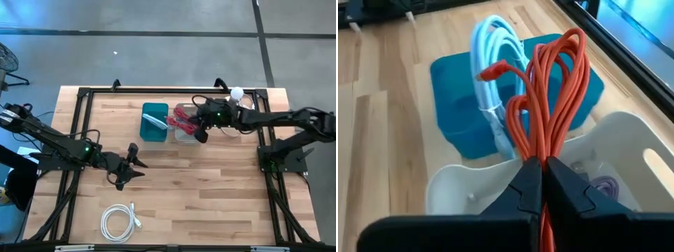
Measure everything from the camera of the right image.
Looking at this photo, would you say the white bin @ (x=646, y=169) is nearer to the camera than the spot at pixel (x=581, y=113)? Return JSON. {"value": true}
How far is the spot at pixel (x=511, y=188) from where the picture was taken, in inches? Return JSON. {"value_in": 2.8}
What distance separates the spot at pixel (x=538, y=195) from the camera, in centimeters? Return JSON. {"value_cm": 6.7}
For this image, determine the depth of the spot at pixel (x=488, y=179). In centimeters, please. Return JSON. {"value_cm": 22.2}
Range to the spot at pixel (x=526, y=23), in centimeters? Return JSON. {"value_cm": 46.5}
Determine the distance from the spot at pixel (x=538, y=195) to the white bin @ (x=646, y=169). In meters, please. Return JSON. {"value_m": 0.183}
